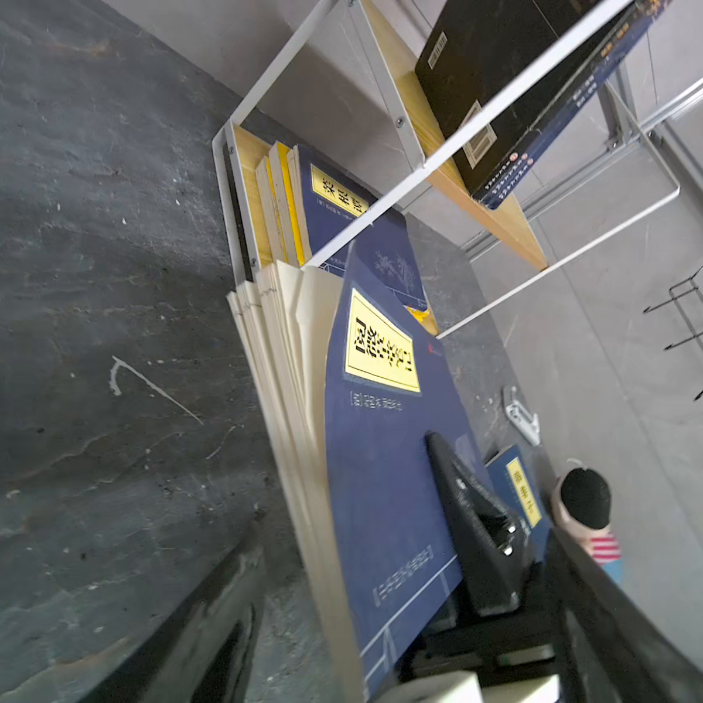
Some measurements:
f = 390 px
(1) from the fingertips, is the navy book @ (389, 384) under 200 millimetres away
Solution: yes
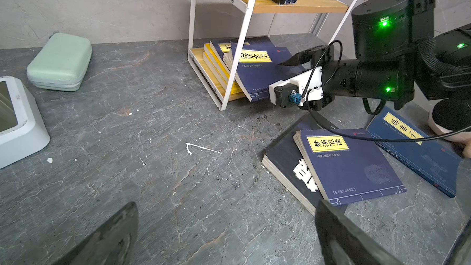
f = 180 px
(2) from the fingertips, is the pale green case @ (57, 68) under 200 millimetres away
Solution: no
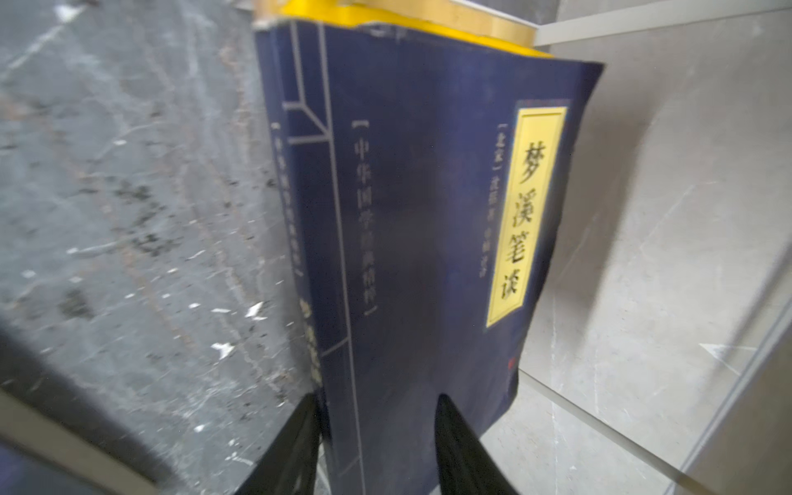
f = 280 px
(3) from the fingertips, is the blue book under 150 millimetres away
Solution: yes
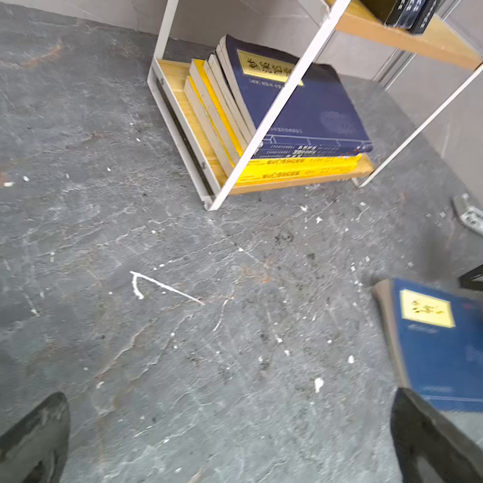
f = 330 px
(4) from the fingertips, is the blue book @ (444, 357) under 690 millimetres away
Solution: yes
